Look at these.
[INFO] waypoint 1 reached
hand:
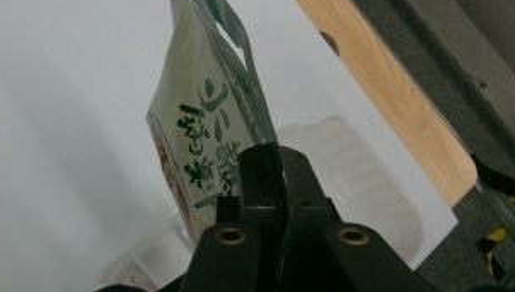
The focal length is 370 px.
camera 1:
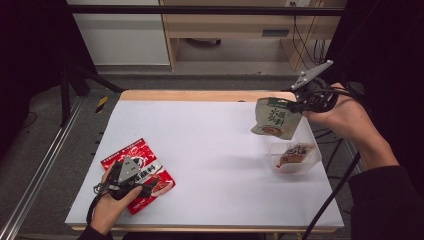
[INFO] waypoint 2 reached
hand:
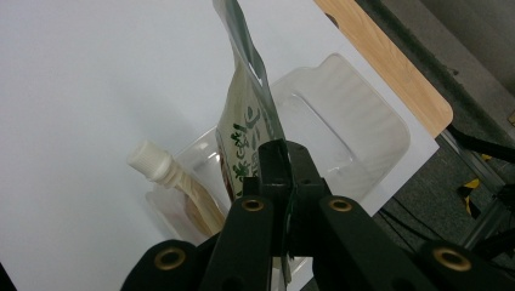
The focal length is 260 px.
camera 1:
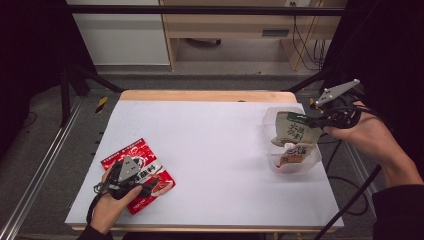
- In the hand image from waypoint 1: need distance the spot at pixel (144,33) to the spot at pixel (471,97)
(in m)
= 1.323
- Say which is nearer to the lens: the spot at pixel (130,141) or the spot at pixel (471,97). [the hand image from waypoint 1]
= spot at pixel (130,141)
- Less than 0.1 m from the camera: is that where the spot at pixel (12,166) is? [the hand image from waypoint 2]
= No.
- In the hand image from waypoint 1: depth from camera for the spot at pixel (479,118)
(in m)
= 1.350
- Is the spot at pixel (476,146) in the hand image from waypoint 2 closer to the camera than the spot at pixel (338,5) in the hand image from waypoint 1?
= No.
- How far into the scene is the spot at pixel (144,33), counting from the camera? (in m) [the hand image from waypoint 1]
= 0.373
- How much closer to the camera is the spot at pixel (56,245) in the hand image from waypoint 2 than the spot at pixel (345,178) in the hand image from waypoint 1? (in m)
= 0.085
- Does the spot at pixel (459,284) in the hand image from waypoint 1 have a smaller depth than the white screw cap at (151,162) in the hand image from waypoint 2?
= No.
